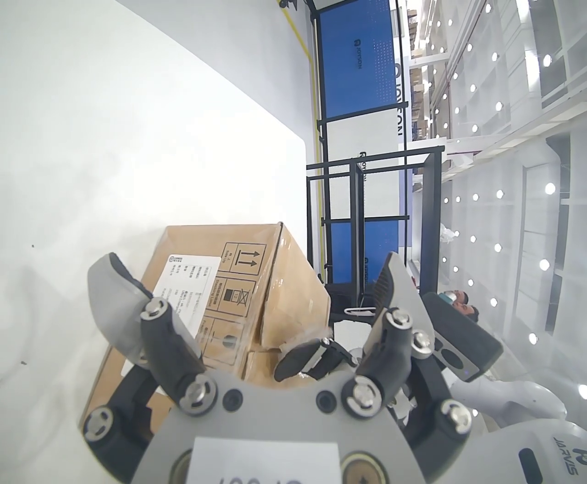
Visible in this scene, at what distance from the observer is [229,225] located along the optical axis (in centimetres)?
24.1

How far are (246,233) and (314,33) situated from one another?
4116 millimetres

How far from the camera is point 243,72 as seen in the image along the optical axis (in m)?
1.526

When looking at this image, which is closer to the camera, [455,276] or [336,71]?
[336,71]

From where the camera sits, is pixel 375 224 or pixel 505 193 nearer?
pixel 375 224

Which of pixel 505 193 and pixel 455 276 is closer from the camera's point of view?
pixel 505 193

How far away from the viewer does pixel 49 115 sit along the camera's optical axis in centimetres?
16.8

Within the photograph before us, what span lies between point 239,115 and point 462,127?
667.2 centimetres

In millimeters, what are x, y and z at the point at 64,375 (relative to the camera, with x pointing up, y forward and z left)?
(-117, 181, 195)

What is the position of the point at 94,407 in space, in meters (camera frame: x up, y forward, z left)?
(-0.156, 0.195, 0.179)

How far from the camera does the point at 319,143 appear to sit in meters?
3.132

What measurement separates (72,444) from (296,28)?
3545mm

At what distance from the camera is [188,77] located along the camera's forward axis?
305 mm

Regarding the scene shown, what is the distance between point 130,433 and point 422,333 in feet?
0.348

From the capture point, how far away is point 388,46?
8.483 feet

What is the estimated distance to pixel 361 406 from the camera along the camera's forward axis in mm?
52

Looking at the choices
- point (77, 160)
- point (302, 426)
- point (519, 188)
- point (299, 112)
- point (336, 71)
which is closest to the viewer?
point (302, 426)

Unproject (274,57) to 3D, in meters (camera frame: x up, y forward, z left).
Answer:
(1.722, 1.938, 0.050)

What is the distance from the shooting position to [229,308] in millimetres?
194

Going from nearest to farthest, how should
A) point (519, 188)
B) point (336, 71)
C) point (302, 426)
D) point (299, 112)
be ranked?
point (302, 426)
point (299, 112)
point (336, 71)
point (519, 188)

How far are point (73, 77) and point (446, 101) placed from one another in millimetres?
7080

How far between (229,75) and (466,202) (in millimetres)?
6033

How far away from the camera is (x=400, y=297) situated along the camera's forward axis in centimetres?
9.8
